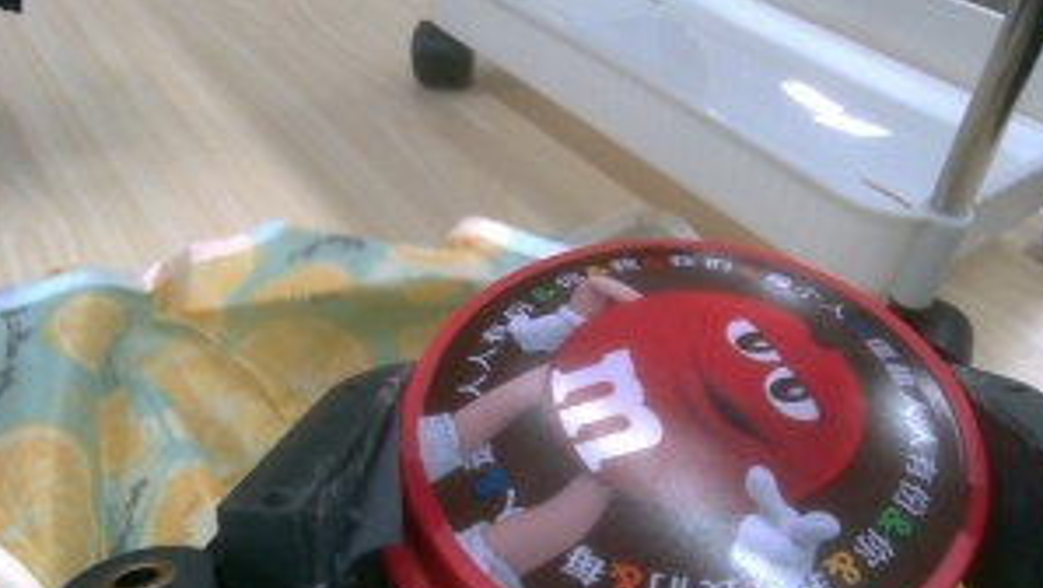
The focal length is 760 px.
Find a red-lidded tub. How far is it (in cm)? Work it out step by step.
Position in the image: (694, 470)
Edge pixels: (407, 509), (985, 509)
Size in the image = 985 − 407 = 578 px
True size ≈ 5.8 cm
Depth = focal length × true size / size in the image = 760 × 5.8 / 578 = 7.6 cm
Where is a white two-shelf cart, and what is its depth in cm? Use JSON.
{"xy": [880, 117], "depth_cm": 37.4}
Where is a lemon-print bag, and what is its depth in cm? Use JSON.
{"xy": [71, 418], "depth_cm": 18.0}
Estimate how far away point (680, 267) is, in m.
0.103
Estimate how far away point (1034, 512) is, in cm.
7.7
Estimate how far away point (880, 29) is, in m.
0.422
